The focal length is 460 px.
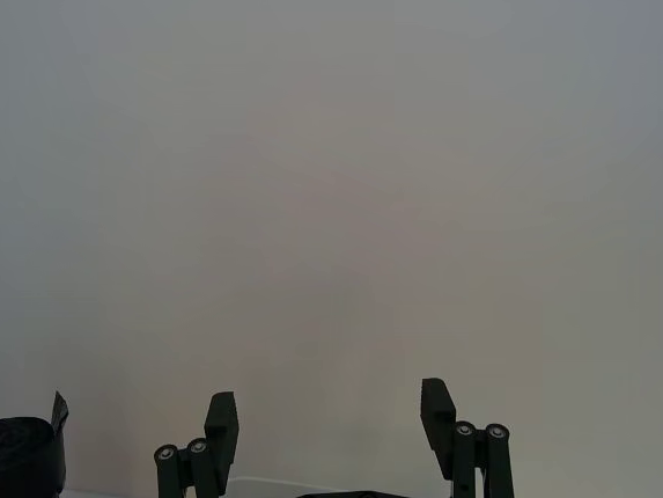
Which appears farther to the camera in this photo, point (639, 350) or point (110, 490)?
point (110, 490)

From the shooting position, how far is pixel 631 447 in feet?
1.080

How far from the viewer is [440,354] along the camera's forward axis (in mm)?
311

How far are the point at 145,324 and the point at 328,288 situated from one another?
0.436 feet

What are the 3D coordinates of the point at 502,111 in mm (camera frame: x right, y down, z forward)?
(95, -77, 257)

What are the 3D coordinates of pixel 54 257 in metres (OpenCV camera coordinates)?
(-0.188, 0.006, 0.302)

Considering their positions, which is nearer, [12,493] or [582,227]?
[12,493]

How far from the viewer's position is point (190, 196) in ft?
0.930

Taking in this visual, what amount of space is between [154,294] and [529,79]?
266mm

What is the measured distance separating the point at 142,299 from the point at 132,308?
11 millimetres

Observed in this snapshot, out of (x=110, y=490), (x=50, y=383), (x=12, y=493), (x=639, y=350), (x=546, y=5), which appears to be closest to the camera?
(x=12, y=493)

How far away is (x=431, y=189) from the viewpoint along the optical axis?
0.274m

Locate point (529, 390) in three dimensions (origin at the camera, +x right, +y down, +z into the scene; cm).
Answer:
(13.7, 9.9, 31.7)

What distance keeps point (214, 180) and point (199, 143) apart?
0.024 meters

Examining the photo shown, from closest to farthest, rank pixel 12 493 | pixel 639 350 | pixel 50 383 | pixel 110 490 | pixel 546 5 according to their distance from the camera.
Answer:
pixel 12 493, pixel 546 5, pixel 639 350, pixel 50 383, pixel 110 490

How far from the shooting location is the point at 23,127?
10.79 inches

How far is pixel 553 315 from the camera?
0.297m

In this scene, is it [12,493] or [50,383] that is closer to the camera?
[12,493]

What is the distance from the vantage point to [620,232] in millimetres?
277

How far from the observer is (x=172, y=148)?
0.899 feet

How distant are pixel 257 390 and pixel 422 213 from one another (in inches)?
6.84

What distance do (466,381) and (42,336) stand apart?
30.7 cm

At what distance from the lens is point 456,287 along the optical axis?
29.4cm
